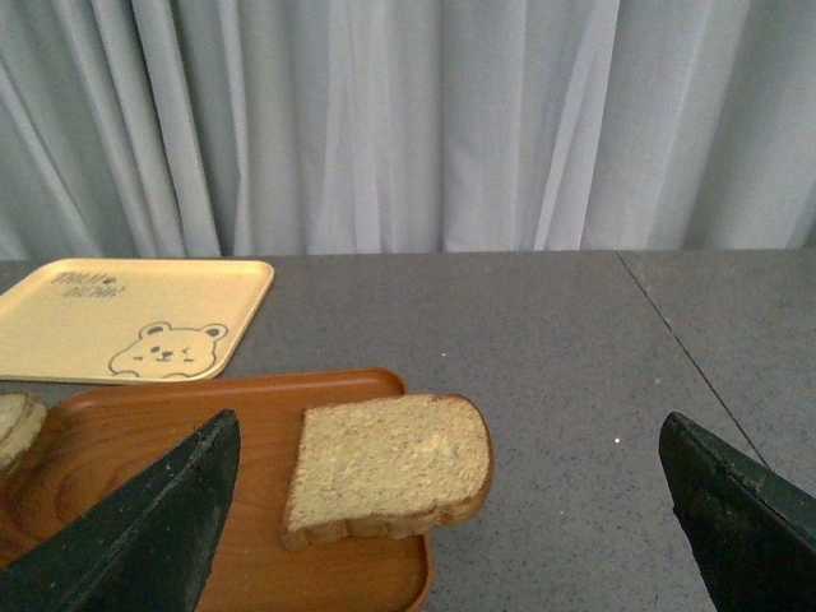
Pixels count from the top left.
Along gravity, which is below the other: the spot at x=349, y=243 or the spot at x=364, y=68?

the spot at x=349, y=243

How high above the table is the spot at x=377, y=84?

21.6 cm

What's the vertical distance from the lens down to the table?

32.0 cm

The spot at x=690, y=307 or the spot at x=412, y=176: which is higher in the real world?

the spot at x=412, y=176

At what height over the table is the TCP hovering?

24.5 cm

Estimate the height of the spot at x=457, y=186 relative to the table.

9.9 cm

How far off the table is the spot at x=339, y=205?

7.3 cm

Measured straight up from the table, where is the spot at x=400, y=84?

21.3 cm

